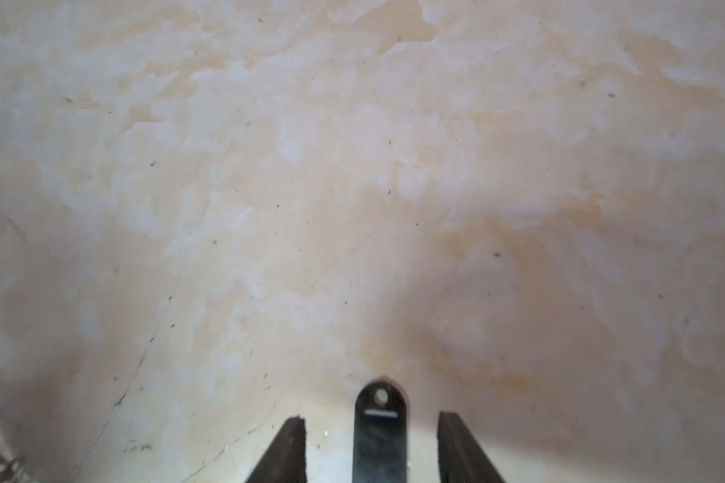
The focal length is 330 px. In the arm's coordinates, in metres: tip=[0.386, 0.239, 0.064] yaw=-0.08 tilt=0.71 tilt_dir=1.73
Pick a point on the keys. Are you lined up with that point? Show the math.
Keys: pixel (378, 446)
Going straight down, the gripper lands at: (388, 408)
Error right in the image ≈ -0.005 m
Error up in the image ≈ -0.013 m
Image right, in the arm's axes = (cos(yaw), sin(yaw)) = (cos(-0.08), sin(-0.08)) = (0.997, -0.080)
Image up, in the arm's axes = (-sin(yaw), cos(yaw)) = (0.080, 0.997)
Move = error right × image right + error up × image up = -0.005 × (0.997, -0.080) + (-0.013) × (0.080, 0.997) = (-0.006, -0.013) m
Target = tip + move = (0.386, 0.239) + (-0.006, -0.013) = (0.380, 0.226) m
Length of the move = √((-0.006)² + (-0.013)²) = 0.014 m
Lined up (within 0.02 m)? 0.014 < 0.02, so yes
